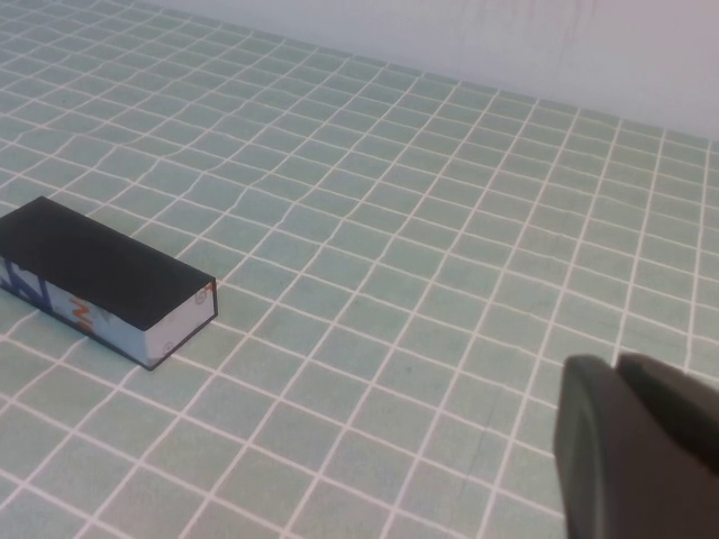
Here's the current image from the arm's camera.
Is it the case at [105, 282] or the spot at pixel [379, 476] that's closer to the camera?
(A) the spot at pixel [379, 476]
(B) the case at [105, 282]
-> A
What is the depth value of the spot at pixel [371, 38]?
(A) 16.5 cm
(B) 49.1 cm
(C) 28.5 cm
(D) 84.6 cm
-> D
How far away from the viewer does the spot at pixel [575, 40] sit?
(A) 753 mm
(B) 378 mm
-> A
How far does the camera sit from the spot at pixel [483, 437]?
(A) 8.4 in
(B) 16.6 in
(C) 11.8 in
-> B
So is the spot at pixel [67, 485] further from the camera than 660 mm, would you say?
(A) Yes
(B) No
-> B
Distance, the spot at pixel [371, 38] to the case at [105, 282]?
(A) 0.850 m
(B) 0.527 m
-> B
